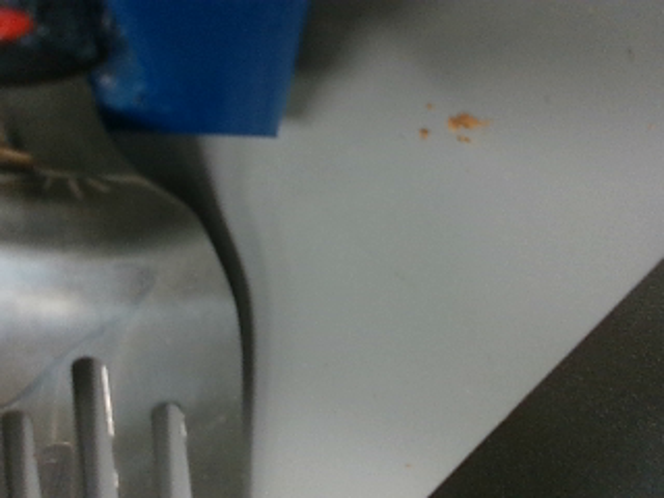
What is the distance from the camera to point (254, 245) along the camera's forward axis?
94mm

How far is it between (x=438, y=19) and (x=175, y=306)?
0.06 m

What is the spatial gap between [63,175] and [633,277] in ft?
0.29

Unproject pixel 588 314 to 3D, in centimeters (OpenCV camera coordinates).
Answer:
(4.1, 1.1, 10.7)

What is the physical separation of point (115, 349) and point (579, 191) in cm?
7.4

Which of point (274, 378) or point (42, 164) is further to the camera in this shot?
point (274, 378)

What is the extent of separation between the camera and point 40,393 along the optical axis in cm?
8.8

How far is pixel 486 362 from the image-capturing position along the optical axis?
0.350 ft

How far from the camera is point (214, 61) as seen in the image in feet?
0.20

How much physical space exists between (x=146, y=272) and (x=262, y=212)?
18 millimetres

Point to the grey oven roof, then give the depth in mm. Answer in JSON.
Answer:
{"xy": [457, 270], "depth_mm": 101}

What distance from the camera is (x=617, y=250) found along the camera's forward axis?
0.10 m

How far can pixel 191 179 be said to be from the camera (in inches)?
3.55

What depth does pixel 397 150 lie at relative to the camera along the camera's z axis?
94 millimetres

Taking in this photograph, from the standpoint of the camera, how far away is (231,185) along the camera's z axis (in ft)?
0.30

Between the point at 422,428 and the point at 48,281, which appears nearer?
the point at 48,281

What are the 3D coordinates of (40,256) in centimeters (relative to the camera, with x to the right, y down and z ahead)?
(-4.0, 0.1, 8.5)
